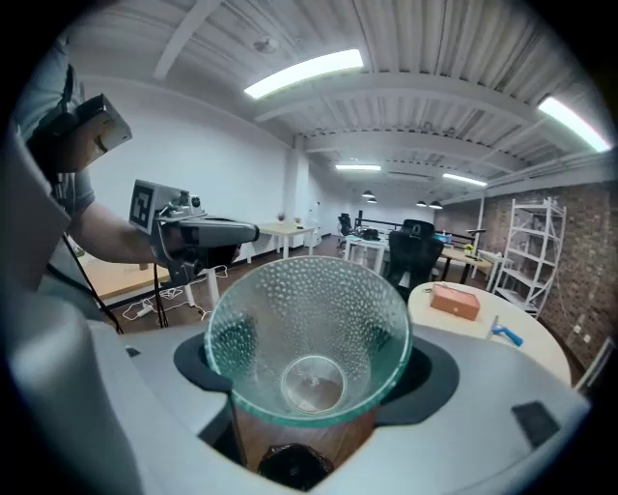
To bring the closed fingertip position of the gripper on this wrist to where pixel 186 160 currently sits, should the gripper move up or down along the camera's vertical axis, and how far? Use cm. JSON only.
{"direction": "up", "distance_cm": 114.0}

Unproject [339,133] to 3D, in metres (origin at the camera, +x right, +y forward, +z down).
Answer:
(0.692, 2.826, -2.500)

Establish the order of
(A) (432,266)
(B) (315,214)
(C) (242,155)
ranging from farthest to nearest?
(B) (315,214) → (C) (242,155) → (A) (432,266)

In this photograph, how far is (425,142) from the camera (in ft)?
6.823

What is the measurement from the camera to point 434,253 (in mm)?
1053

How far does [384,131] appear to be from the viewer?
238.1 centimetres

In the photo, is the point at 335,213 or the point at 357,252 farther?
the point at 335,213

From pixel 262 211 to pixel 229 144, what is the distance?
1.364m

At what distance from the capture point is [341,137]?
2837 mm

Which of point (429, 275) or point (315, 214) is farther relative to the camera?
point (315, 214)

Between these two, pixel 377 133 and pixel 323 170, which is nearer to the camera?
pixel 377 133

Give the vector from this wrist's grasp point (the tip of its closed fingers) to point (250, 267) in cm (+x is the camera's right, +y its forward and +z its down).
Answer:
(-105.4, 242.4, 37.3)

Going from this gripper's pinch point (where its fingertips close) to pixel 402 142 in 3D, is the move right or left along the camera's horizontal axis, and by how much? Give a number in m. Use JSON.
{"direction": "right", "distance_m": 1.891}

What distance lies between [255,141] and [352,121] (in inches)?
74.82

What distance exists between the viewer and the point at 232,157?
197.9 centimetres

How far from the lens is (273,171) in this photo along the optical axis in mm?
2868

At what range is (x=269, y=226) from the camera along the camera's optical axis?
2.601 metres

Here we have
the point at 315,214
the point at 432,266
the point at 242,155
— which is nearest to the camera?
the point at 432,266

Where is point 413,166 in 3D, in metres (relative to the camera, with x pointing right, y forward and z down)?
(3.258, 3.655, -2.398)

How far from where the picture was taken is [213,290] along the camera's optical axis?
115.6 centimetres

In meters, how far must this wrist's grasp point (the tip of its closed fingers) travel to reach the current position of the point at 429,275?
1.591

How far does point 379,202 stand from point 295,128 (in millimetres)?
4197

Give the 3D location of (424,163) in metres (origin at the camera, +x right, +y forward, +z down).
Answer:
(3.489, 3.401, -2.419)

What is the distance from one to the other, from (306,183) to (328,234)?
2.897m

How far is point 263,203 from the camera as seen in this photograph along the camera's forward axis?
9.255ft

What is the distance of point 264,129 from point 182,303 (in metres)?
3.039

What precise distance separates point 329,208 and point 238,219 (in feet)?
13.041
